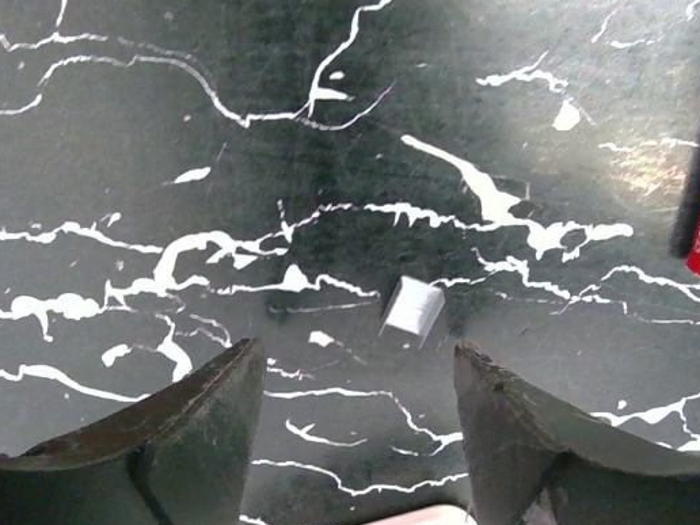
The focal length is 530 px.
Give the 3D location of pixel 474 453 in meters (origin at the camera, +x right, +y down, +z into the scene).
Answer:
(0.030, 0.046, 0.123)

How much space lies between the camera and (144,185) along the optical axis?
0.475 ft

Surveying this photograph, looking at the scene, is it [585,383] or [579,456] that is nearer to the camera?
[579,456]

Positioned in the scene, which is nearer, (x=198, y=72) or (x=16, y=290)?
(x=198, y=72)

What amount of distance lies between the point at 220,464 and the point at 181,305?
0.07 metres

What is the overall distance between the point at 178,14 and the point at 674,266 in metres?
0.14

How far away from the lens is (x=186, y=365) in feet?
0.56

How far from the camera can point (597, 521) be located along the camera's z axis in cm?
5.9

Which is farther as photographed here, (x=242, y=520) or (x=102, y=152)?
(x=242, y=520)

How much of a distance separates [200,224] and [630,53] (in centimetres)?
11.5

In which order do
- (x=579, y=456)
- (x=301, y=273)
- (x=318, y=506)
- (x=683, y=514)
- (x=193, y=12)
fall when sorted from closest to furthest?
(x=683, y=514), (x=579, y=456), (x=193, y=12), (x=301, y=273), (x=318, y=506)

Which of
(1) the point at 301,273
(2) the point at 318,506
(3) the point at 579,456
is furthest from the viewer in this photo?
(2) the point at 318,506

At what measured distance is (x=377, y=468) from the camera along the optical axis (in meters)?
0.18

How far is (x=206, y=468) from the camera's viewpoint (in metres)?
0.10

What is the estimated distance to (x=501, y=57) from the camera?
123mm

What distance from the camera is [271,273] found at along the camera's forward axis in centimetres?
15.3

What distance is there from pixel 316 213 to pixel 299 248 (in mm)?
12

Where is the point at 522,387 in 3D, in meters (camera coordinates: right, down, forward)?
(0.036, 0.026, 0.107)

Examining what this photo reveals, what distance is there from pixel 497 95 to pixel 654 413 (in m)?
0.11

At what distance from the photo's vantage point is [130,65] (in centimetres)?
13.2

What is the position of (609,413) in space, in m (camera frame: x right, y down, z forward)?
(0.082, 0.048, 0.163)

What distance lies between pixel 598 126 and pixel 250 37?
0.09 meters

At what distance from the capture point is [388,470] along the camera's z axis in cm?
18.2
